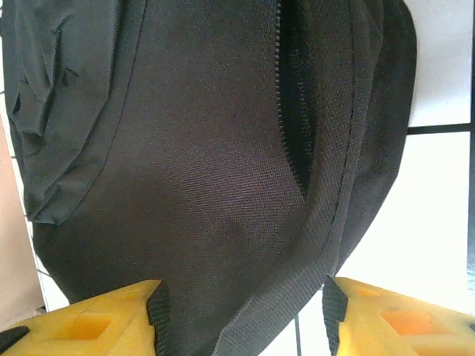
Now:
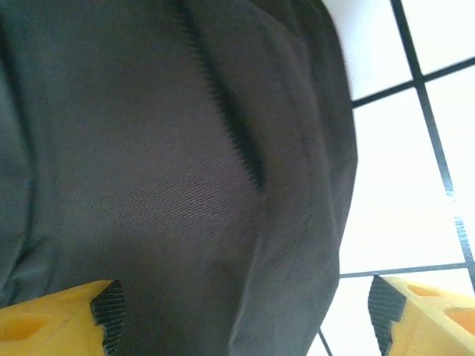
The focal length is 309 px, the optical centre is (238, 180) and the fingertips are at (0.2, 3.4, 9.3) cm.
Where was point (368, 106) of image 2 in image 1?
[421, 136]
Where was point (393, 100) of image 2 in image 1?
[446, 138]
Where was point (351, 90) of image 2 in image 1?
[411, 115]
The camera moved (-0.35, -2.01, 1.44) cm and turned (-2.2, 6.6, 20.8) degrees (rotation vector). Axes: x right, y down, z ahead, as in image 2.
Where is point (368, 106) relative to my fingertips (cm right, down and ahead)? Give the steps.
Same point in image 1: (421, 136)
Lens distortion: small
With the camera's turn undone = (421, 136) rotated by (2.2, -6.6, -20.8) degrees = (350, 73)
Shift in y = 73 - 106 = -33 px
Pixels from centre = 73 - 180 = -107 px
Depth = (focal length × move down - pixels from centre × move ahead) / shift = (309 × (-2.01) - (-107) × 1.44) / (-33) = (-621.09 - (-154.08)) / (-33) = -467.01 / (-33) = 14.2 cm
Right of the camera = (x - centre x) × depth / focal length = (368 - 238) × 14.2 / 309 = 6.0 cm
Down from the camera = (y - centre y) × depth / focal length = (106 - 180) × 14.2 / 309 = -3.4 cm
Offset = (right, down, depth) - fingertips = (6.0, -3.4, 14.2) - (0.2, 3.4, 9.3) = (5.8, -6.8, 4.9) cm
If I closed now, would that point be between the fingertips? no
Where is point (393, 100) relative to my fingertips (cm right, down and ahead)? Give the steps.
Same point in image 1: (446, 138)
Lens distortion: small
With the camera's turn undone = (446, 138) rotated by (2.2, -6.6, -20.8) degrees = (372, 68)
Shift in y = 68 - 100 = -32 px
Pixels from centre = 68 - 180 = -112 px
Depth = (focal length × move down - pixels from centre × move ahead) / shift = (309 × (-2.01) - (-112) × 1.44) / (-32) = (-621.09 - (-161.28)) / (-32) = -459.81 / (-32) = 14.4 cm
Right of the camera = (x - centre x) × depth / focal length = (393 - 238) × 14.4 / 309 = 7.2 cm
Down from the camera = (y - centre y) × depth / focal length = (100 - 180) × 14.4 / 309 = -3.7 cm
Offset = (right, down, depth) - fingertips = (7.2, -3.7, 14.4) - (0.2, 3.4, 9.3) = (7.0, -7.1, 5.1) cm
If I closed now, would that point be between the fingertips? no
